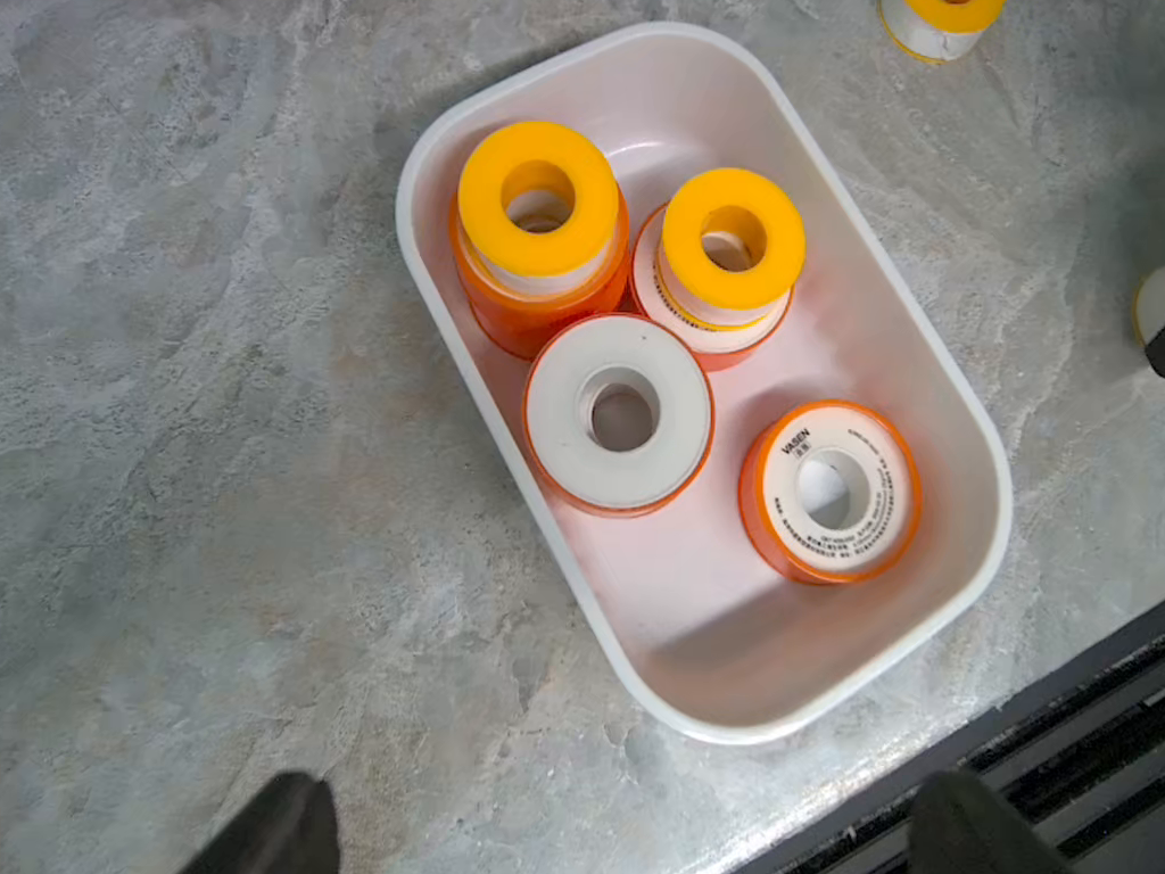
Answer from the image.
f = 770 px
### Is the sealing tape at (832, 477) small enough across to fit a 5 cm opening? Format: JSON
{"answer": false}

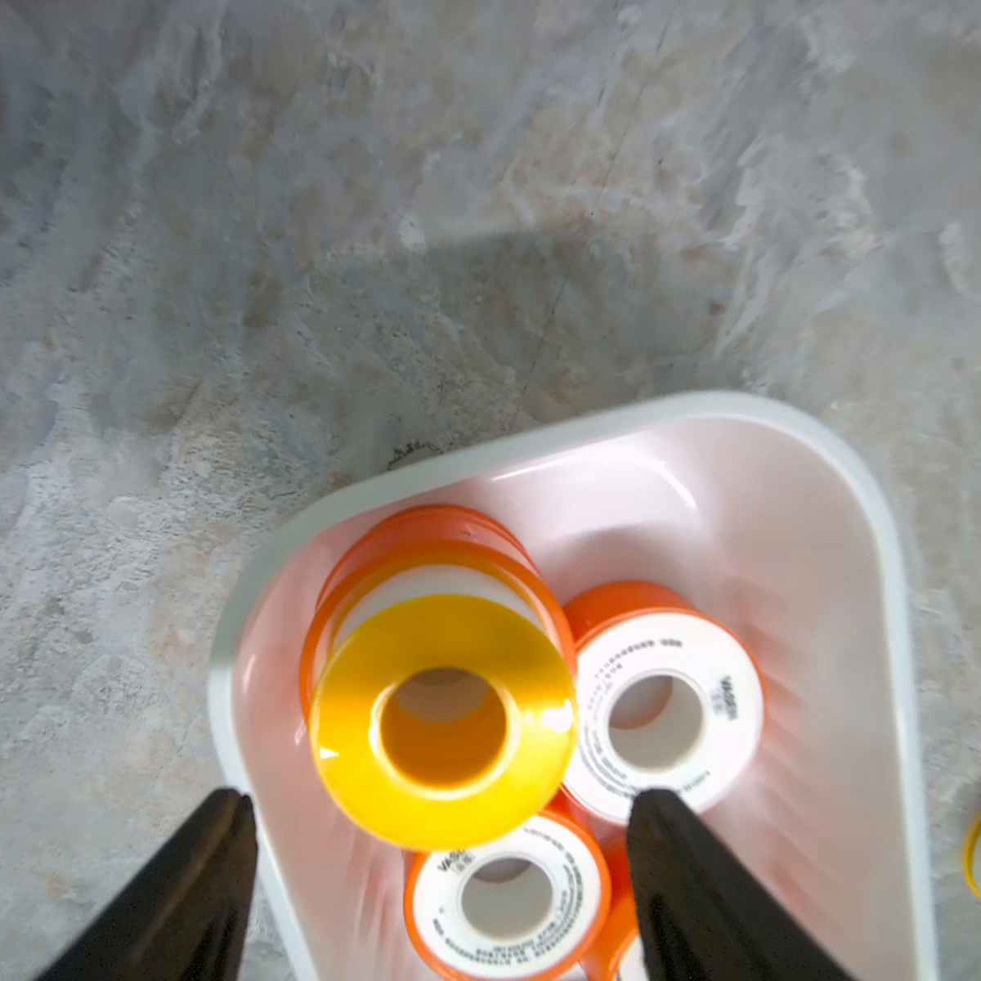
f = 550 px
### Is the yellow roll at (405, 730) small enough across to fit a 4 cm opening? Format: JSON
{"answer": false}

